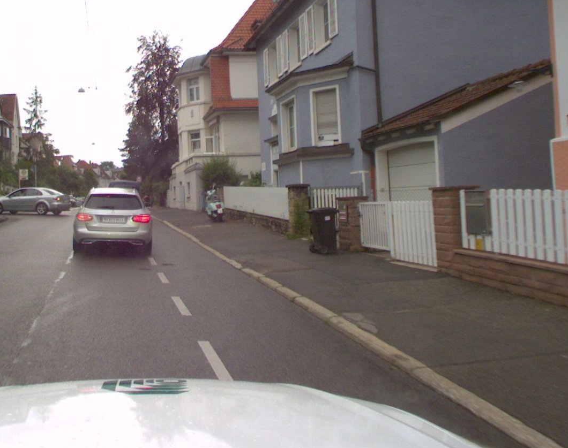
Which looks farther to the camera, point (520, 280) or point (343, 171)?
point (343, 171)

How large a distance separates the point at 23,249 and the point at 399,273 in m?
7.71

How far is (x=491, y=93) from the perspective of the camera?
1248 cm

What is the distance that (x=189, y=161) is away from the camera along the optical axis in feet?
98.2

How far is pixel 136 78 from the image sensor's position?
38.1 metres

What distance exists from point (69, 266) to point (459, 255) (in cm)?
620

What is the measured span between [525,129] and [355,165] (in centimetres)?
399

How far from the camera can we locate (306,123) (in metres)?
16.0

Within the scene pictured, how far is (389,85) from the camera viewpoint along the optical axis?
1502cm

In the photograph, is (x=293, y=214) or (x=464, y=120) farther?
(x=293, y=214)

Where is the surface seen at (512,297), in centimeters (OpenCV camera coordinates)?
(247, 80, 708)

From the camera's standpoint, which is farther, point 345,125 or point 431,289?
point 345,125

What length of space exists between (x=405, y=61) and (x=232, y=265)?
8361 millimetres

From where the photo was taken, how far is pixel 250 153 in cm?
2919

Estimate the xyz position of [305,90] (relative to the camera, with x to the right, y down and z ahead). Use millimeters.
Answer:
(509, -3939, 15960)

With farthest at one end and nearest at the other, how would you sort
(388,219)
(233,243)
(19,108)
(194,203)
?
(19,108) → (194,203) → (233,243) → (388,219)

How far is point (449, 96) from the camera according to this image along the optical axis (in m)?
15.5

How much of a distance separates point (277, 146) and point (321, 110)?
5.42 metres

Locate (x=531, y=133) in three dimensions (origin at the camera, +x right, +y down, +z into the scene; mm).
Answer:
(4943, -1965, 12783)

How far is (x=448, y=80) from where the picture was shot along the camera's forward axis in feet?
50.9

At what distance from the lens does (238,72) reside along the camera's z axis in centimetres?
2890

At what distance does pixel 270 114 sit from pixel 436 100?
7.99 metres

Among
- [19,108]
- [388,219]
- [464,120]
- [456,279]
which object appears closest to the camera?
[456,279]
